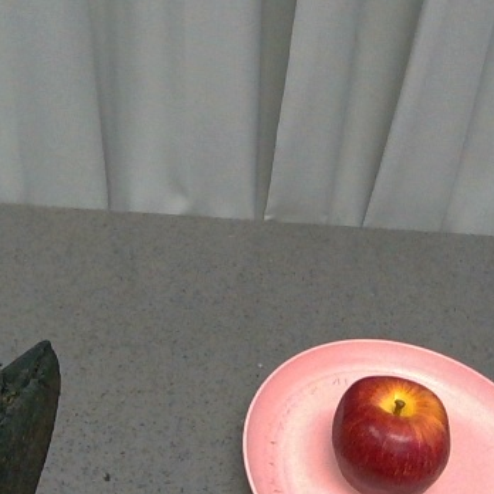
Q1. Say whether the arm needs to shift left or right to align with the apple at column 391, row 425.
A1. Right

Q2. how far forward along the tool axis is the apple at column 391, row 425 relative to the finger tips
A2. 0.181 metres

